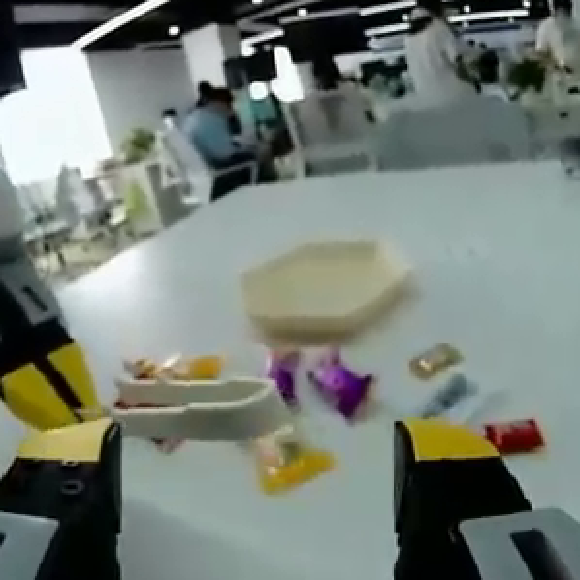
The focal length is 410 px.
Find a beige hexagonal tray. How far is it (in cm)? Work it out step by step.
Position in the image: (319, 291)
Edge pixels: (241, 291), (402, 291)
Size in the image = 402 - 241 = 161 px
Real size ≈ 19.6 cm
Distance from the camera = focal length · real size / size in the image = 410 · 19.6 / 161 = 49.9 cm
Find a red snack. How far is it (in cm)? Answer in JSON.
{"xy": [509, 437], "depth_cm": 21.4}
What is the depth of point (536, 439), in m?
0.206
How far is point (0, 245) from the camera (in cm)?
21.3
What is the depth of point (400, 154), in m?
1.167
